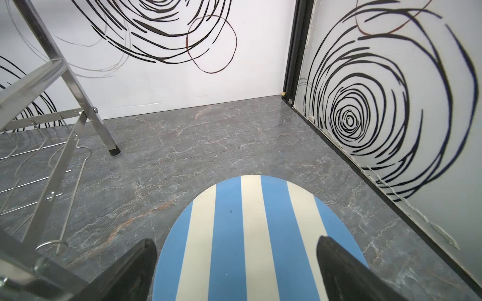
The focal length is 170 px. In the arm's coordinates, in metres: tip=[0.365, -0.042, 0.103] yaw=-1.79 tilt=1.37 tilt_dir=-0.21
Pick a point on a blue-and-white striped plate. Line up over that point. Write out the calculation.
Blue-and-white striped plate: at (238, 251)
Going straight down, the gripper lands at: (239, 295)
Gap right in the picture ≈ -0.001 m
Gap up in the picture ≈ 0.035 m
Picture right, in the arm's axes = (cos(yaw), sin(yaw)) = (cos(-1.79), sin(-1.79)) = (-0.217, -0.976)
Picture up, in the arm's axes = (-sin(yaw), cos(yaw)) = (0.976, -0.217)
Move = gap right * picture right + gap up * picture up = -0.001 * (-0.217, -0.976) + 0.035 * (0.976, -0.217) = (0.034, -0.007) m
New position = tip + move = (0.365, -0.042) + (0.034, -0.007) = (0.399, -0.049) m
Distance to move = sqrt(0.034^2 + (-0.007)^2) = 0.035 m
Lined up to begin with (within 0.02 m)? 0.035 >= 0.02, so no
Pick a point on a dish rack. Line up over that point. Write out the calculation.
Dish rack: at (52, 287)
Going straight down, the gripper lands at: (239, 295)
Gap right in the picture ≈ -0.119 m
Gap up in the picture ≈ -0.008 m, after correcting for the viewing angle (in raw pixels, the point is above the landing spot)
Picture right, in the arm's axes = (cos(yaw), sin(yaw)) = (cos(-1.79), sin(-1.79)) = (-0.217, -0.976)
Picture up, in the arm's axes = (-sin(yaw), cos(yaw)) = (0.976, -0.217)
Move = gap right * picture right + gap up * picture up = -0.119 * (-0.217, -0.976) + (-0.008) * (0.976, -0.217) = (0.018, 0.118) m
New position = tip + move = (0.365, -0.042) + (0.018, 0.118) = (0.383, 0.076) m
Distance to move = sqrt(0.018^2 + 0.118^2) = 0.119 m
Lined up to begin with (within 0.02 m)? 0.119 >= 0.02, so no
